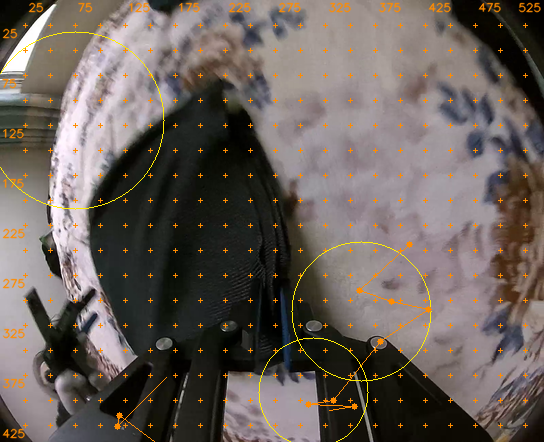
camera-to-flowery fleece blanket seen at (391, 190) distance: 5.0 inches
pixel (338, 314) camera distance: 5.8 inches
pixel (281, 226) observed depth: 5.7 inches
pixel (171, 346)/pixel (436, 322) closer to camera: pixel (171, 346)
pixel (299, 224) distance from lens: 6.1 inches
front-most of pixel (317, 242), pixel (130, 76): pixel (317, 242)
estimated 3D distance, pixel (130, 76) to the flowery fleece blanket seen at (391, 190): 17.8 inches
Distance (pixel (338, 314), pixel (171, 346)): 4.9 inches
